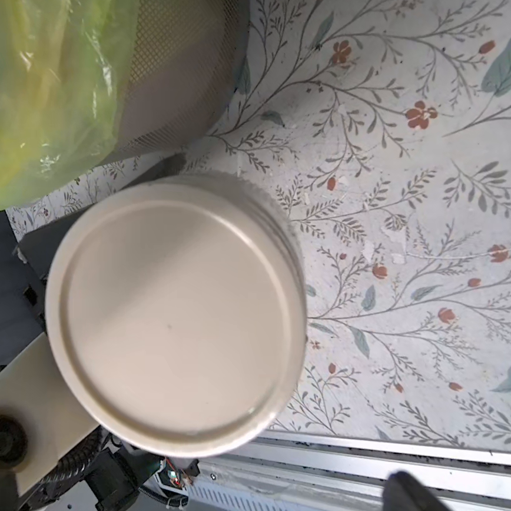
- Looking at this photo, what's the depth of the beige lid (cm)? Leave out the unit.
= 11.4
- Would the beige lid make it through a 5.7 cm-wide passage? Return a boolean.
= false
